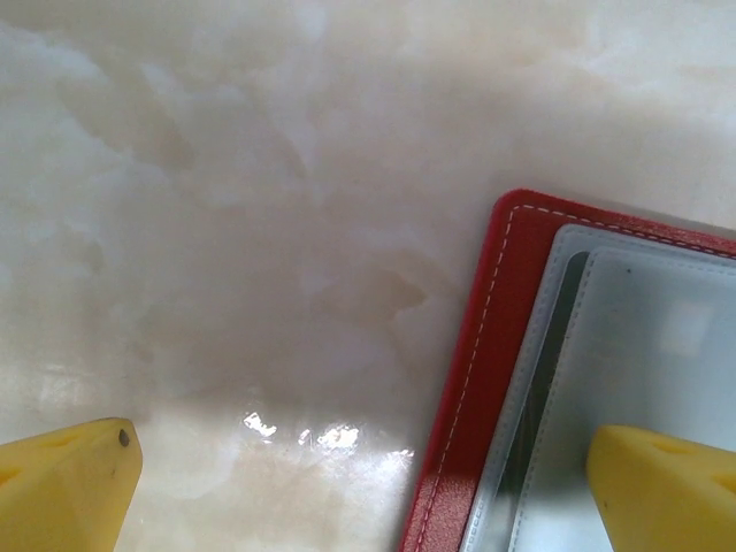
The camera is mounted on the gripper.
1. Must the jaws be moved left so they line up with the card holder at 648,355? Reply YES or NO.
NO.
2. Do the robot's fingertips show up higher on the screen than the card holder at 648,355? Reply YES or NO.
NO.
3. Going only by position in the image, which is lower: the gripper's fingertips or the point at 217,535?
The point at 217,535.
